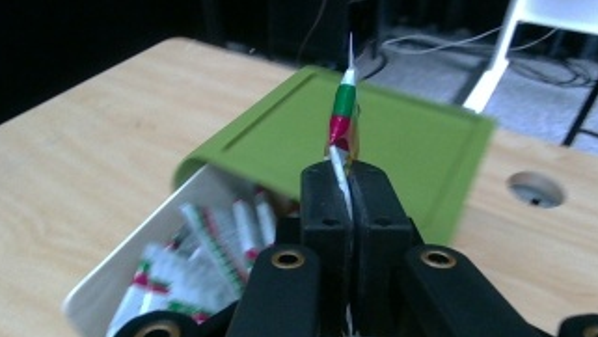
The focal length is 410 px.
Estimate the distance between the camera and the surface at (302, 302). Tell me briefly.
=> It's 6.1 centimetres away.
Depth estimate for the surface at (6, 168), please. Tell me briefly.
=> Looks like 41.4 centimetres.
If I'm looking through this camera, how far away is the surface at (414, 19)? Tell me briefly.
=> Looks like 209.9 centimetres.
Check which of the surface at (537, 36) and the surface at (325, 244) is farther from the camera. Tell me briefly.
=> That's the surface at (537, 36).
Guess how far the surface at (595, 175) is from the lens. Tell me briefly.
=> Somewhere near 39.4 centimetres.
Find out if the surface at (481, 187) is farther than 20 centimetres from the camera
Reply YES or NO.
=> YES
I need the actual distance from the surface at (595, 175) to the surface at (414, 19), not the on-screen one. Tell me briefly.
=> Estimated: 189.8 centimetres.
